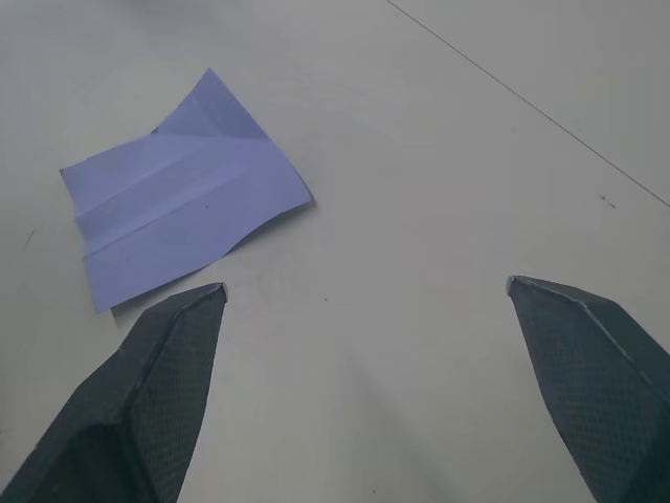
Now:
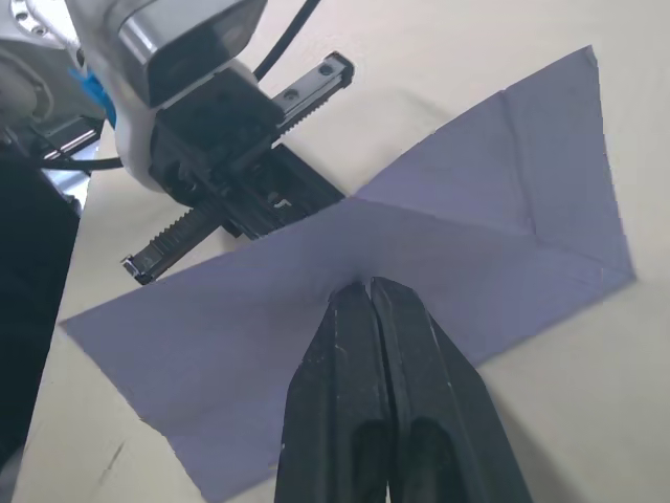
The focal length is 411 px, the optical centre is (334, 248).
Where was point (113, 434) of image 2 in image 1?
[27, 215]
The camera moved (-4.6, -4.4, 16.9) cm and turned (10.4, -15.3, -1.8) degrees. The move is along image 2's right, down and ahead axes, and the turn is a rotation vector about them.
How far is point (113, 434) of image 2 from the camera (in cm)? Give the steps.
In image 1: (27, 215)
Lens distortion: small
Corrected for the turn = (27, 215) rotated by (-10.4, 15.3, 1.8) degrees = (172, 283)
Shift in y = 283 - 434 = -151 px
Pixels from centre = 283 - 248 = 35 px
Depth = (focal length * move down - pixels from centre * move ahead) / shift = (411 * (-4.4) - 35 * 16.9) / (-151) = (-1808.4 - 591.5) / (-151) = -2399.9 / (-151) = 15.9 cm
